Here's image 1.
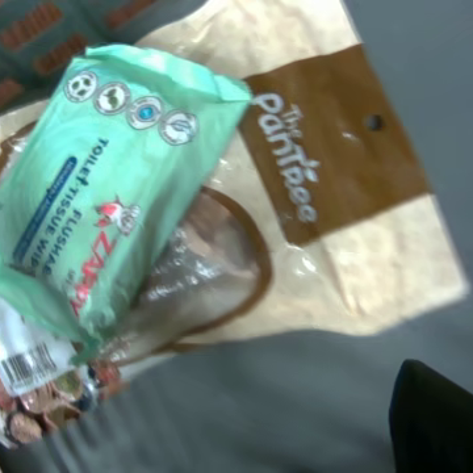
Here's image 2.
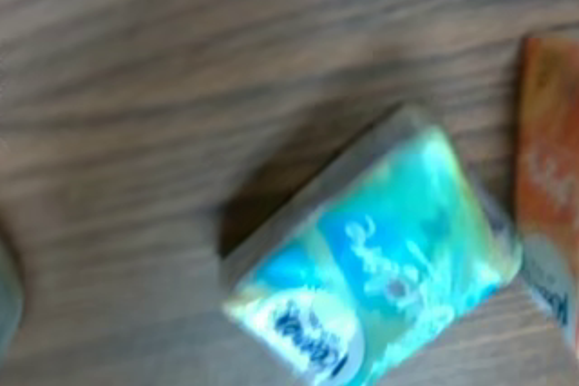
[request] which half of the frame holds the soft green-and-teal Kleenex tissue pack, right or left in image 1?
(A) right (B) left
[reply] (B) left
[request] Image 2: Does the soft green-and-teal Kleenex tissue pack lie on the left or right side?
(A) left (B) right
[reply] (B) right
